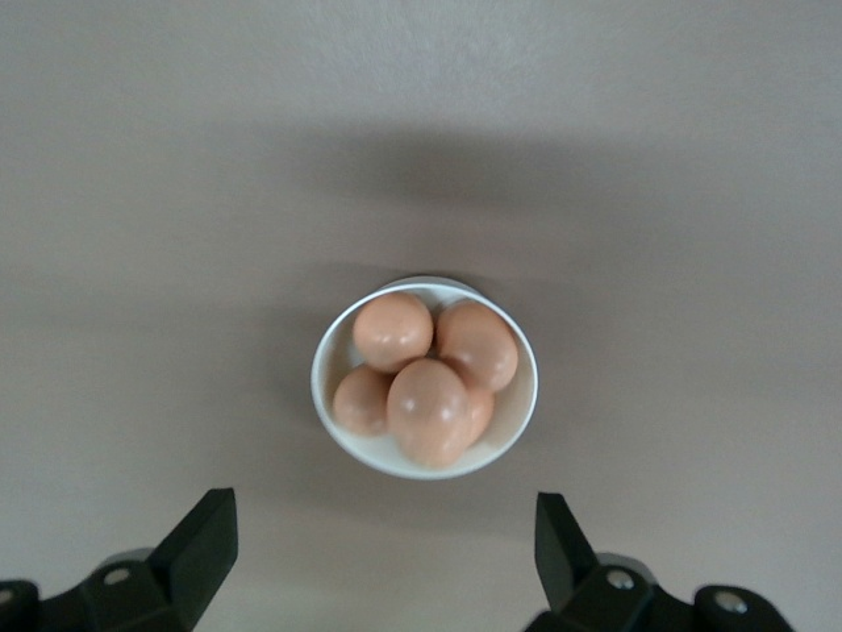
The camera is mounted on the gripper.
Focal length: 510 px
* **hand-frame displacement to the white bowl seen at (337,356):** Left 3.6 centimetres, up 2.5 centimetres, forward 12.2 centimetres
* **fingertip centering move for the light-brown egg seen at (475,341):** Right 3.8 centimetres, up 3.7 centimetres
* **axial distance tip to the light-brown egg seen at (475,341):** 9.9 centimetres
